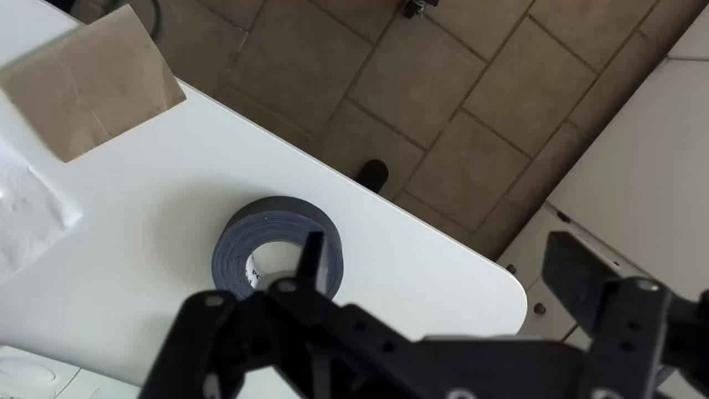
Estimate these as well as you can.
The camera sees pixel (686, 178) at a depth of 1.1 metres.
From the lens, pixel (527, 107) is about 1.4 metres away.
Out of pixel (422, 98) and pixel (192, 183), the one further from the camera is pixel (422, 98).
